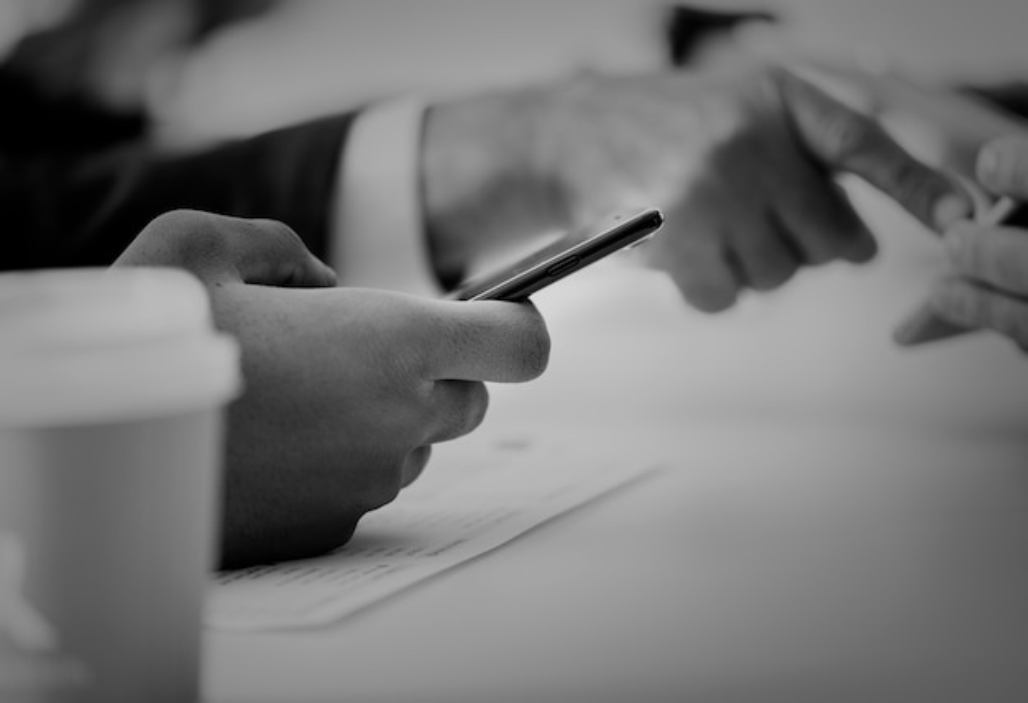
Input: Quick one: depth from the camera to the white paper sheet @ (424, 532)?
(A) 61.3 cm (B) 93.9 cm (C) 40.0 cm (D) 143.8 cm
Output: A
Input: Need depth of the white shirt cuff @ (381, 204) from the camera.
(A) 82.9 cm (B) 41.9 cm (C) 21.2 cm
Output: A
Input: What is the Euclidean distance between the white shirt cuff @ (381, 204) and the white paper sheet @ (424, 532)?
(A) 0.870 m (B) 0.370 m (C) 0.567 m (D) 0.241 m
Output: D
